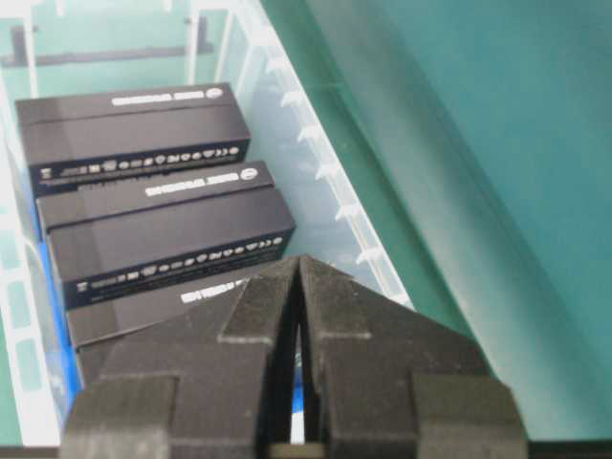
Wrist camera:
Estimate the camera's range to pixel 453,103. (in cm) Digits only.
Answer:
54.0
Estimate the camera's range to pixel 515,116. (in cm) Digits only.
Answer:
49.5
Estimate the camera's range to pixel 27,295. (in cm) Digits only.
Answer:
28.4
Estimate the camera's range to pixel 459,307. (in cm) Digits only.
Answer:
51.3
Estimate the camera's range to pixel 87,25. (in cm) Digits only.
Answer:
40.9
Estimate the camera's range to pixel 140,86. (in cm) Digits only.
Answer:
46.2
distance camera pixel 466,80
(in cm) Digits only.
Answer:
53.0
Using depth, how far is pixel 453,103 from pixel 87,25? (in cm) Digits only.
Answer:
30.3
